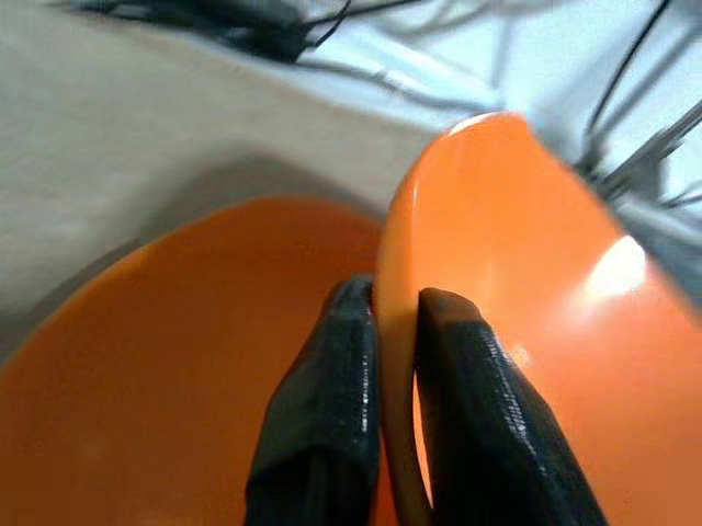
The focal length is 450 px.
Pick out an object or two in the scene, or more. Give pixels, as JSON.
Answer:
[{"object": "bowl", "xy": [516, 275]}]

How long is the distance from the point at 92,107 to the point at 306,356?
205 millimetres

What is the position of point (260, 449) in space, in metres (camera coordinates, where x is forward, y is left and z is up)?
(0.062, 0.013, -0.026)

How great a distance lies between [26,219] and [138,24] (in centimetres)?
18.8

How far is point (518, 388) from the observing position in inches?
2.53

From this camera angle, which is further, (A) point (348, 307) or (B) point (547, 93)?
(B) point (547, 93)

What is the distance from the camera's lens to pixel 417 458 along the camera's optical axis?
0.070 metres

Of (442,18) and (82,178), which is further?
(442,18)

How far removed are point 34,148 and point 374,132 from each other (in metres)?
0.217

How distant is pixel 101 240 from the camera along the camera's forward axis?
0.551ft

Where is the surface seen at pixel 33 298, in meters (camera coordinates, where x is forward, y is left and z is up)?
(0.143, 0.104, -0.010)

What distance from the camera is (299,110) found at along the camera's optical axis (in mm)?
308

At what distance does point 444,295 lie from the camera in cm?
8.4

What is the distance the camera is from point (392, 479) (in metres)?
0.067

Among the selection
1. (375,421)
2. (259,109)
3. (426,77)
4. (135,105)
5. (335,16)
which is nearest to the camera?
(375,421)

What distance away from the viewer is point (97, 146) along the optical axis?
0.197m

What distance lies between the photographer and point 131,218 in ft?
0.592

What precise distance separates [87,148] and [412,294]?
178mm
